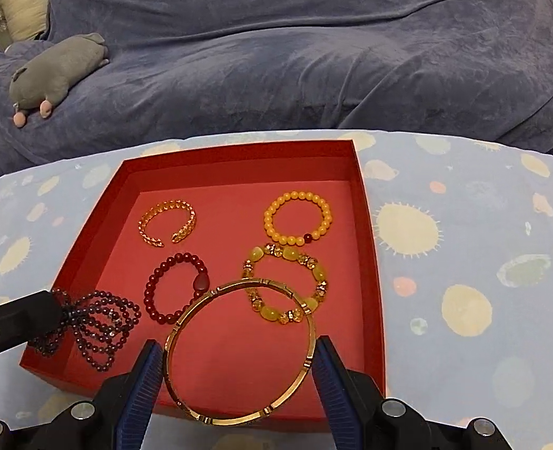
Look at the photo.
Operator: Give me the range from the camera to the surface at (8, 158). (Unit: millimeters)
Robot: 867 mm
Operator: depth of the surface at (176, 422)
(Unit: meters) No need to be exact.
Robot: 0.18 m
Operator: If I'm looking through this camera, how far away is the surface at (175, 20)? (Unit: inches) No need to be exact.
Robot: 40 in
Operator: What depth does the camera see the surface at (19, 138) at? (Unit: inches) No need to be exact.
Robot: 33 in
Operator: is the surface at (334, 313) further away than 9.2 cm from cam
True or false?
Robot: true
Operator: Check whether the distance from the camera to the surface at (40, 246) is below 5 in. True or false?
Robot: false
